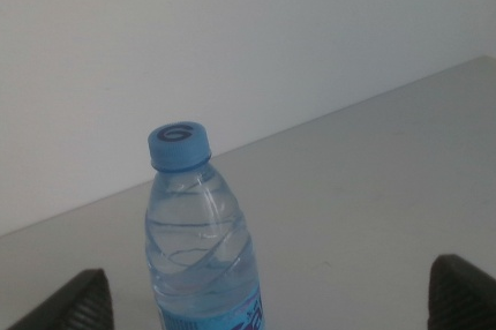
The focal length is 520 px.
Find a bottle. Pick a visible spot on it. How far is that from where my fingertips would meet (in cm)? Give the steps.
Where the fingertips would meet: at (279, 293), depth ≈ 11.9 cm
Bottle: at (202, 264), depth ≈ 29.7 cm
Forward = object depth − fingertip depth = 29.7 − 11.9 = 17.8 cm
Right of the fingertips ≈ -3.8 cm
Down from the fingertips ≈ 2.6 cm
Distance = √(forward² + right² + down²) = √(17.8² + (-3.8)² + 2.6²) = 18.4 cm
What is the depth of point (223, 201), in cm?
30.5
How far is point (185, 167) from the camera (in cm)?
27.7
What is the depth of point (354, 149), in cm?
58.5
